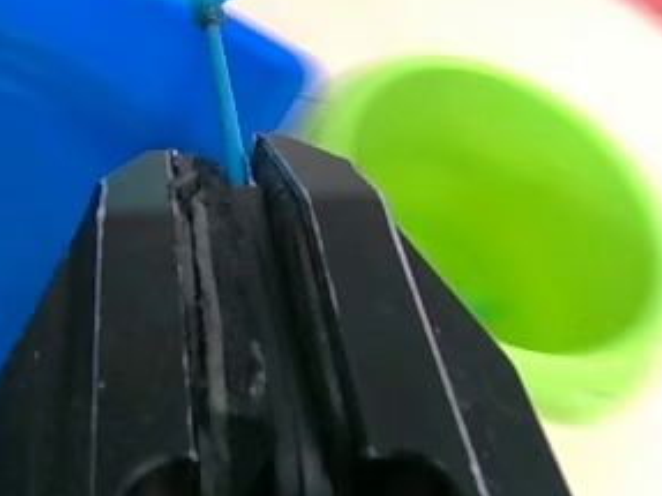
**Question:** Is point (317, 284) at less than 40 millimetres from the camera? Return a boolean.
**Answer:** false

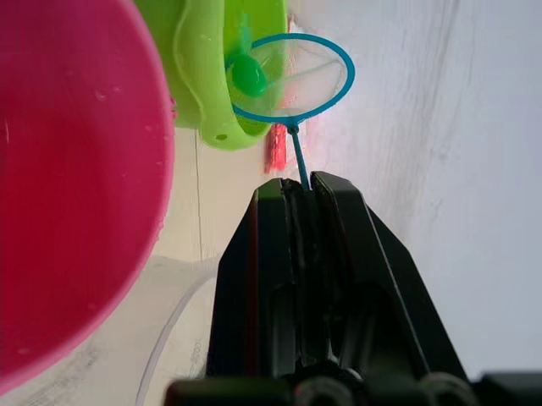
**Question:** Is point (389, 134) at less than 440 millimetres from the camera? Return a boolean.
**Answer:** false

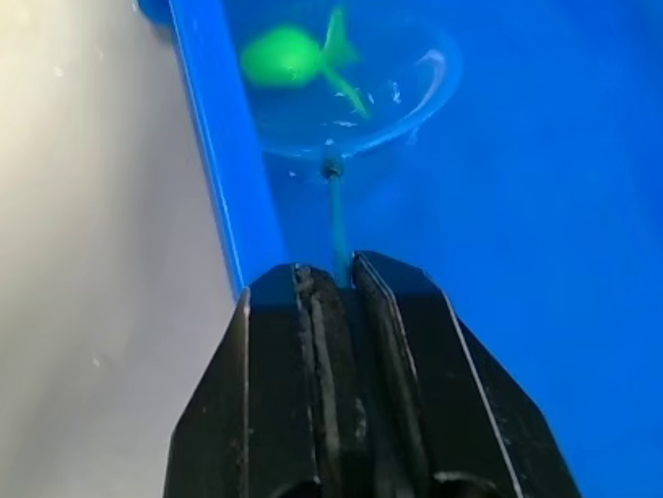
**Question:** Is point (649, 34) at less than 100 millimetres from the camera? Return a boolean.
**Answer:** false

